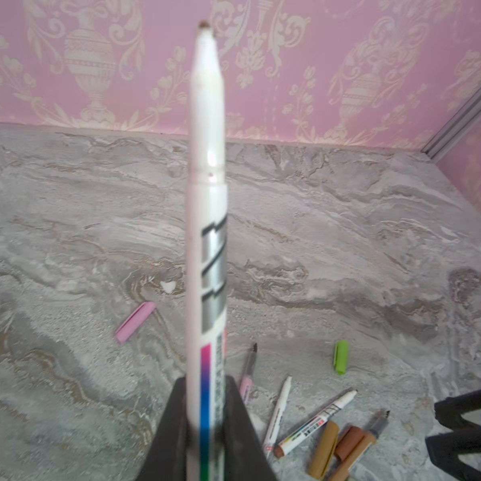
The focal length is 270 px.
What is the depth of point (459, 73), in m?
0.601
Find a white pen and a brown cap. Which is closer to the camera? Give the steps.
White pen: at (205, 191), depth ≈ 6.0 cm
Brown cap: at (350, 439), depth ≈ 30.2 cm
Depths: 6.0 < 30.2
Closer: white pen
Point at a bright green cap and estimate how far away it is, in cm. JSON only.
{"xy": [342, 348], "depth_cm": 36.1}
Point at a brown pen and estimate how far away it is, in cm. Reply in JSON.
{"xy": [379, 423], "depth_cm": 32.0}
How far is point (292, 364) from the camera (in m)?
0.346
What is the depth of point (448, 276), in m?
0.487
